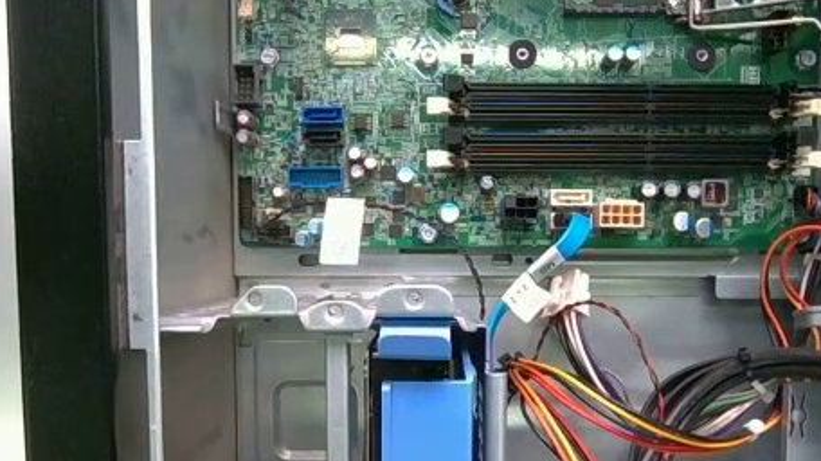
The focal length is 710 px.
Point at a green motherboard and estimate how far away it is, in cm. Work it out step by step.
Position in the image: (467, 58)
Edges: (234, 60), (816, 60)
Apparent size = 816 − 234 = 582 px
Physical size ≈ 24.0 cm
Depth = focal length × physical size ÷ apparent size = 710 × 24.0 ÷ 582 = 29.3 cm
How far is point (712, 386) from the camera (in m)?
0.268
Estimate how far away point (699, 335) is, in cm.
31.3
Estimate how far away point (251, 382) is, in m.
0.318
